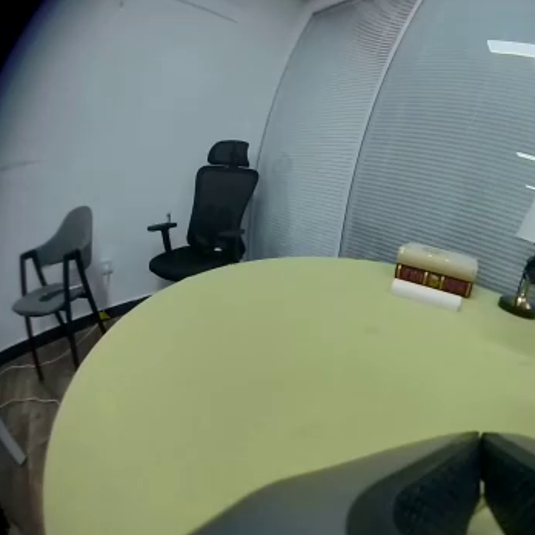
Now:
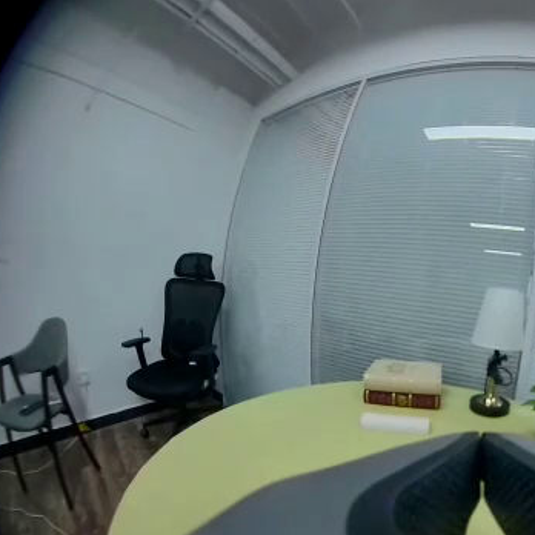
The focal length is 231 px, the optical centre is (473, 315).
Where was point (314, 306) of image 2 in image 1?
[350, 200]
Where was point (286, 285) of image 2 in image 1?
[323, 178]
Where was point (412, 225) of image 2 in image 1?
[466, 126]
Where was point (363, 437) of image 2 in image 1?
[391, 304]
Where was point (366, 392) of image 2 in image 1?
[398, 267]
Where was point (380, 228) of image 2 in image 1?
[431, 125]
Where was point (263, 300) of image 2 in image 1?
[297, 194]
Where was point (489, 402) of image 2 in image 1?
[520, 301]
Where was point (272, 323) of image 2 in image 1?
[304, 217]
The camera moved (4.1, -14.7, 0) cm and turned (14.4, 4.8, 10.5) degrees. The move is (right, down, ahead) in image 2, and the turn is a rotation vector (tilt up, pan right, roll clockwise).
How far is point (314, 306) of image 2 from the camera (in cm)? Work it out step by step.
In image 1: (350, 200)
Lens distortion: too large to triangulate
Depth ≈ 109.6 cm
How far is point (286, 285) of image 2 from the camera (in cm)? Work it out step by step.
In image 1: (323, 178)
Lens distortion: too large to triangulate
Depth ≈ 112.8 cm
